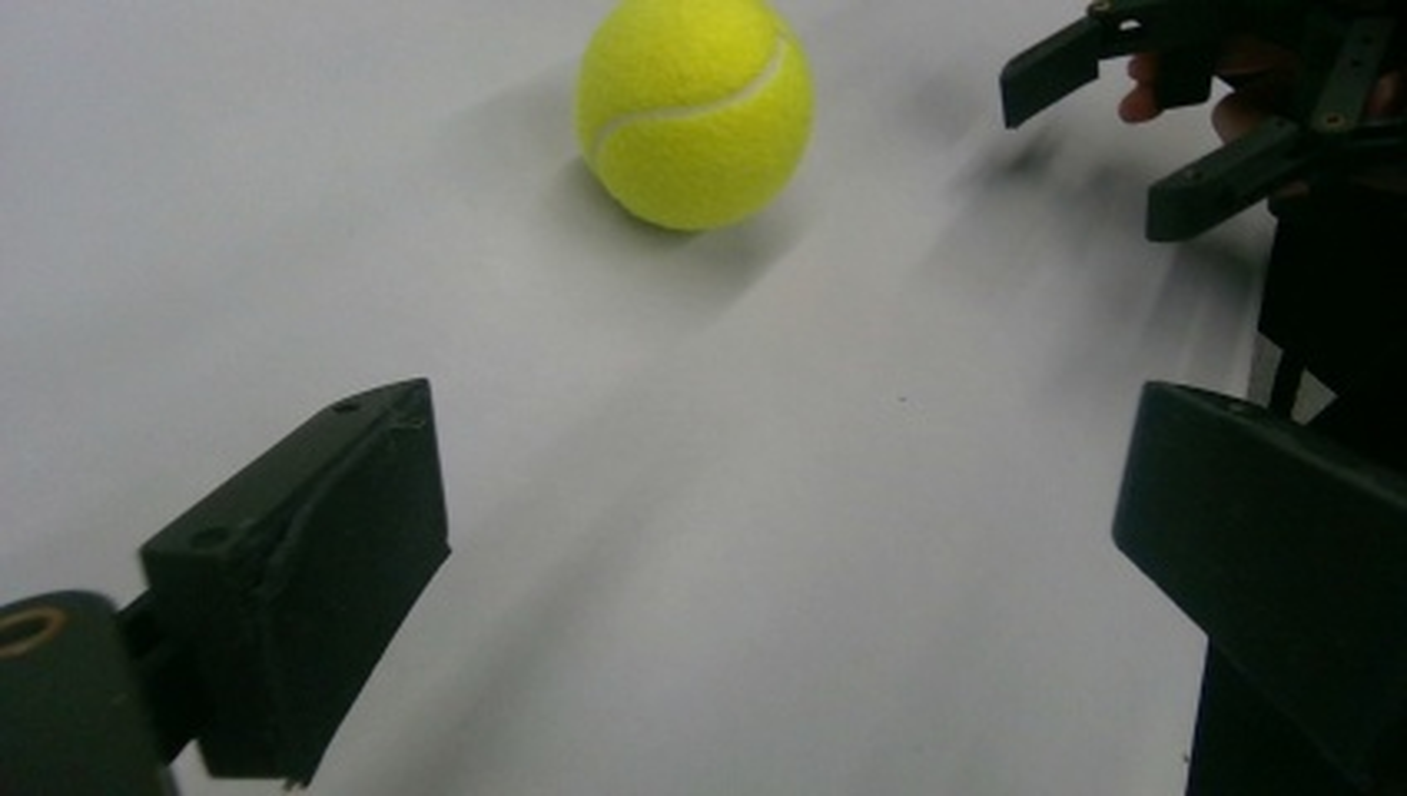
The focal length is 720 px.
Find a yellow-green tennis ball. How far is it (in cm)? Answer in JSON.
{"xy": [695, 77], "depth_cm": 17.3}
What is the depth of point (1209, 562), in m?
0.080
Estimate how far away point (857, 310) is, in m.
0.234
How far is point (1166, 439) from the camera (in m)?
0.086
